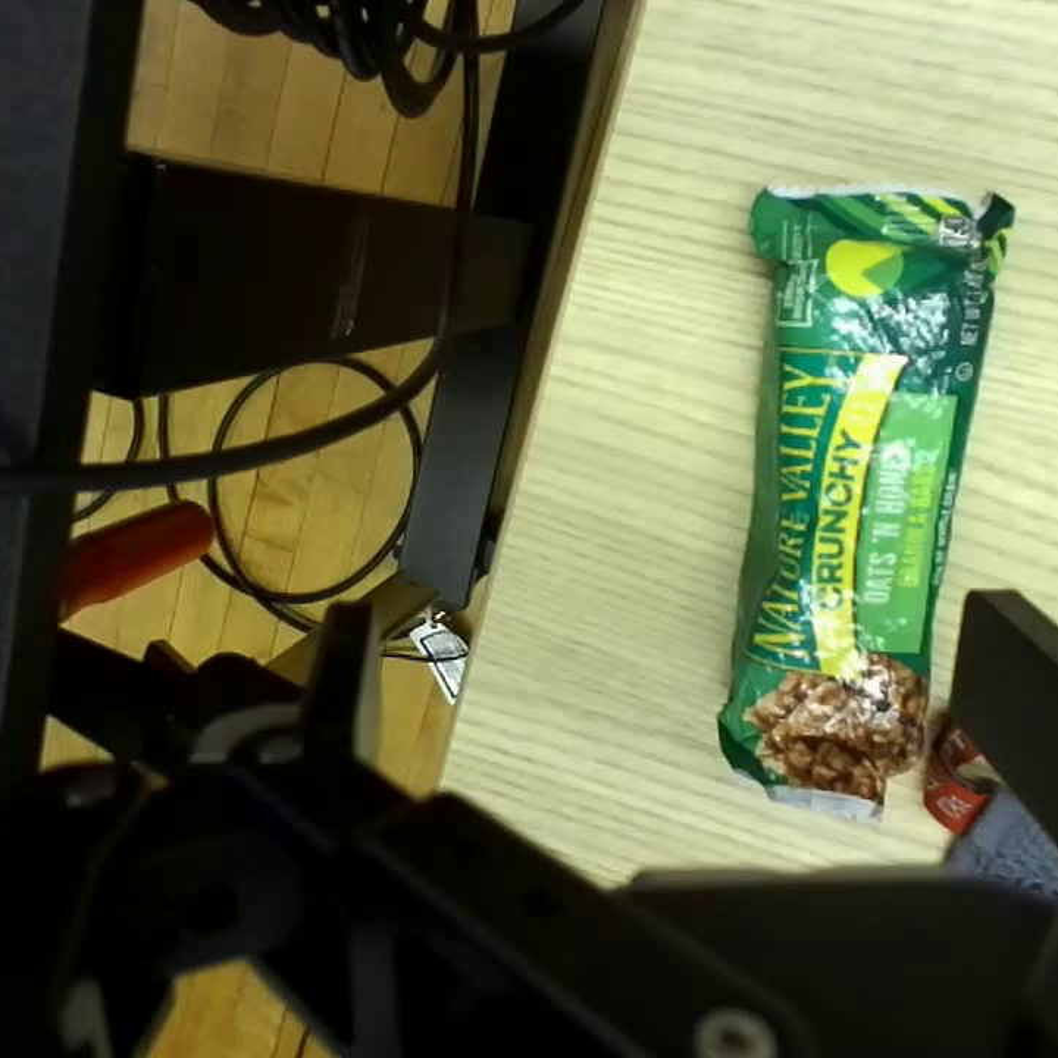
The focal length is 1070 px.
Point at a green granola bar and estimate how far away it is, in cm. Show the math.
Position in the image: (885, 254)
Opposite edges: (842, 813), (882, 192)
Size in pixels = sqrt((882 - 842)^2 + (813 - 192)^2) = 622 px
Real size ≈ 13.0 cm
Depth = focal length * real size / size in pixels = 1070 * 13.0 / 622 = 22.4 cm
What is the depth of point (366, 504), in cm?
107.7
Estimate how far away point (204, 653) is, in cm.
117.4
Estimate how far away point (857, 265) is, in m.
0.209
